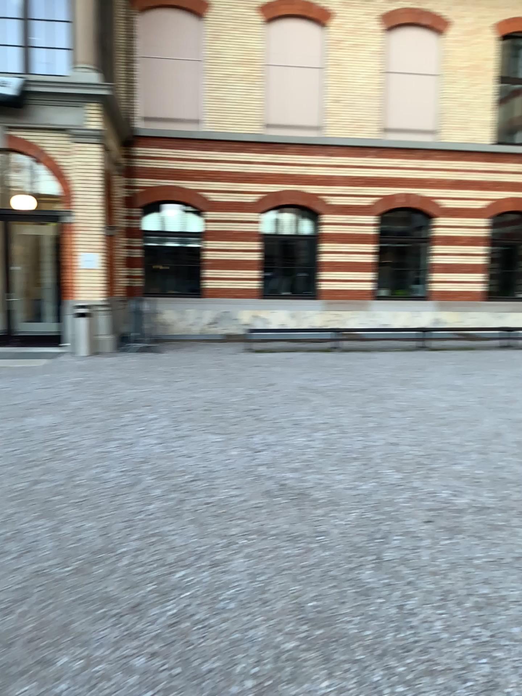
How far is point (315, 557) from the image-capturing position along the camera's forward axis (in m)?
3.23

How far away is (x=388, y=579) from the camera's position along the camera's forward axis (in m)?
3.01

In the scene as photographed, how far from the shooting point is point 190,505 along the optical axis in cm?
394

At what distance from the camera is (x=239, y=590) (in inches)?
113

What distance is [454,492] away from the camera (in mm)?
4203

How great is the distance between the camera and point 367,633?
2547mm

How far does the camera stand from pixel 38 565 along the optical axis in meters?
3.13

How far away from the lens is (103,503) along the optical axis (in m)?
3.96

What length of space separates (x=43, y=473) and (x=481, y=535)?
10.5 feet

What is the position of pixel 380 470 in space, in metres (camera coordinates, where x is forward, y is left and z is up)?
(4.65, -0.98, -1.05)

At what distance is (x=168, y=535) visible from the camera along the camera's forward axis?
3488mm

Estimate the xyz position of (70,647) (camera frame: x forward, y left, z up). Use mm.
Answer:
(2443, 805, -1305)

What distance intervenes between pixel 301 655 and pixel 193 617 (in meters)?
0.54

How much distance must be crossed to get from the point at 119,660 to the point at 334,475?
2.49 metres

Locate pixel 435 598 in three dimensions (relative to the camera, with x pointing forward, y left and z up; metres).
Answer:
(2.83, -0.86, -1.27)
